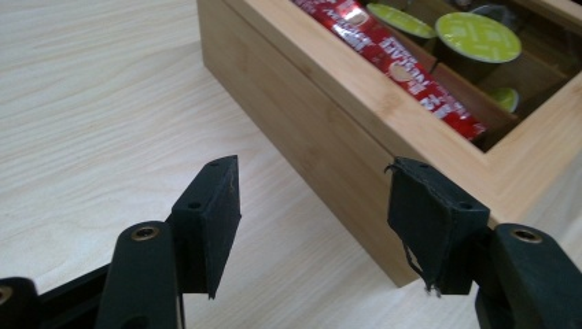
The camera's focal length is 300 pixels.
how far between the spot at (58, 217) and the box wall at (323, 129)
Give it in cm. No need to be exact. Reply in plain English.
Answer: Roughly 16 cm in a straight line.
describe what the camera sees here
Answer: A black two-jaw gripper is at the edge of a light wooden box holding a red stick packet and green-topped capsules, on a pale wood-grain surface.
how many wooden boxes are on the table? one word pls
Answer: One
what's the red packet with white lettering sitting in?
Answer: The wooden box
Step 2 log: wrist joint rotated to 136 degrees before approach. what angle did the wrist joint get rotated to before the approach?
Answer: The wrist joint was rotated to 136 degrees.
